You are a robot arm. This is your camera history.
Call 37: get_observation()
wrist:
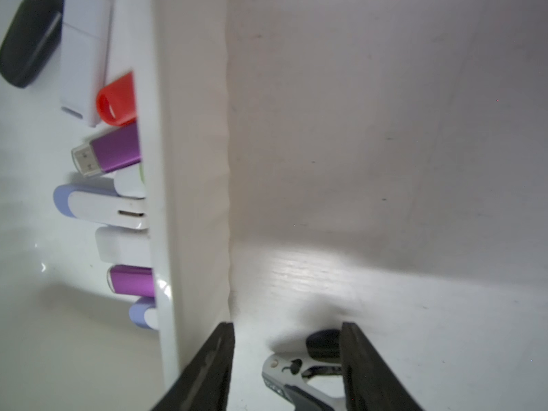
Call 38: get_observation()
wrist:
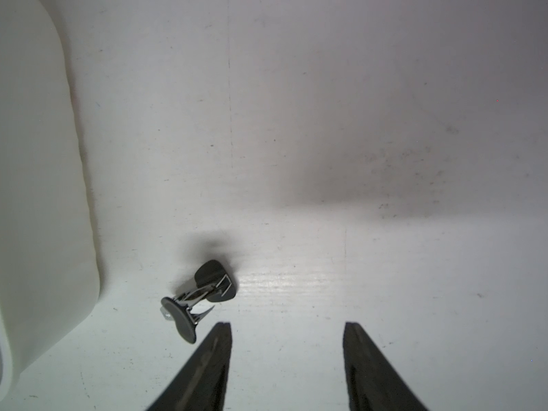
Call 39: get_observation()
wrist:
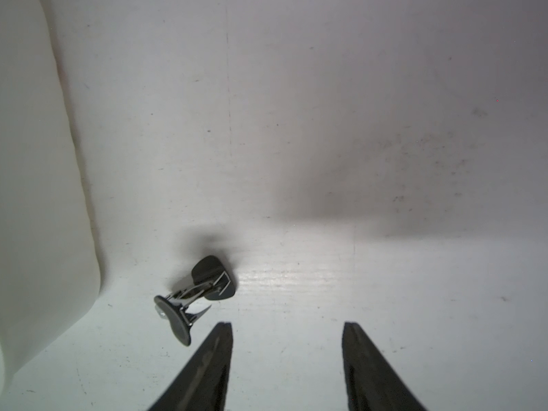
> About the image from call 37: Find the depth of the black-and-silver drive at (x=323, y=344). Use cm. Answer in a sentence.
It's about 12.9 cm away.
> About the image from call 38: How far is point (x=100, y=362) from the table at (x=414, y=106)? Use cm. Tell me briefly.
Close to 29.9 cm.
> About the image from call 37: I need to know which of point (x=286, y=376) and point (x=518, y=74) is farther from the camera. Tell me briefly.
Point (x=286, y=376), I'd say.
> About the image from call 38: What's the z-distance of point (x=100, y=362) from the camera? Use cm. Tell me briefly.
Looks like 20.4 cm.
